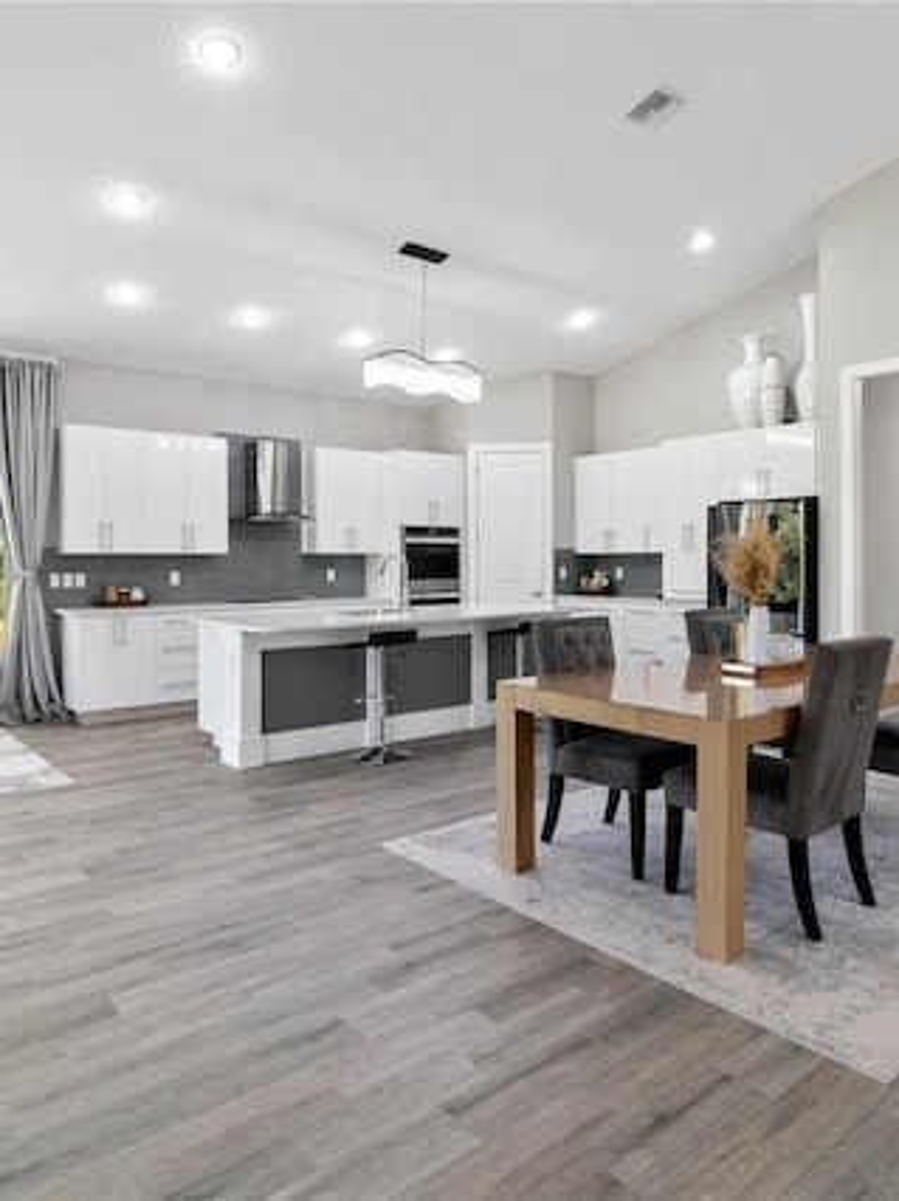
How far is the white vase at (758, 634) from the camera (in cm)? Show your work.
Endpoints: (758, 605), (758, 665)
Physical size ≈ 23.2 cm
Apparent size = 665 − 605 = 60 px
Focal length ≈ 880 px
Distance = focal length × physical size ÷ apparent size = 880 × 23.2 ÷ 60 = 340.3 cm
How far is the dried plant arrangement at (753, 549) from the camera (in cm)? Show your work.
Endpoints: (778, 531), (725, 585)
Physical size ≈ 28.7 cm
Apparent size = √((778 − 725)² + (585 − 531)²) = 76 px
Distance = focal length × physical size ÷ apparent size = 880 × 28.7 ÷ 76 = 332.3 cm
